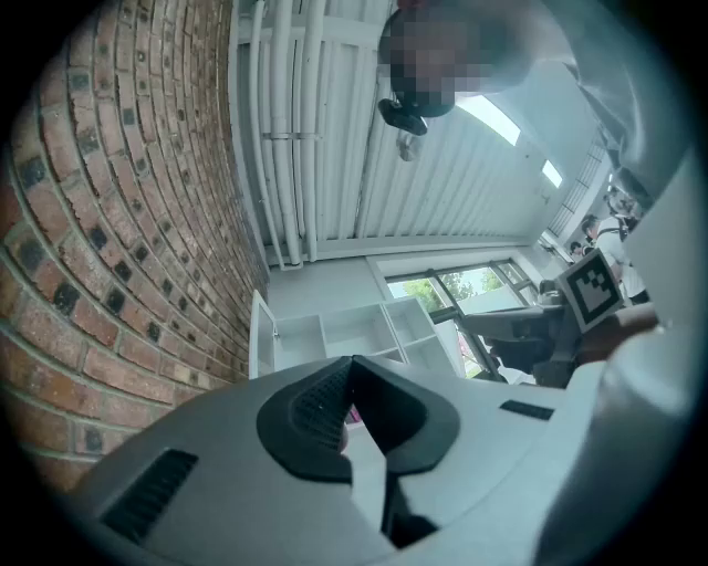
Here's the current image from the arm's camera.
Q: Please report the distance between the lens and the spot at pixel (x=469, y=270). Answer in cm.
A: 267.0 cm
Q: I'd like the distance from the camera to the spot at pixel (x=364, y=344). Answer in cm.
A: 113.6 cm
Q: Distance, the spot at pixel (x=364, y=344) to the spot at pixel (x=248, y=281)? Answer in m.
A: 0.873 m
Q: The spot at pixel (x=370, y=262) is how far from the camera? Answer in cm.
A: 183.0 cm
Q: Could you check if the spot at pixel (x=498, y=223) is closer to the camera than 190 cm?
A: no
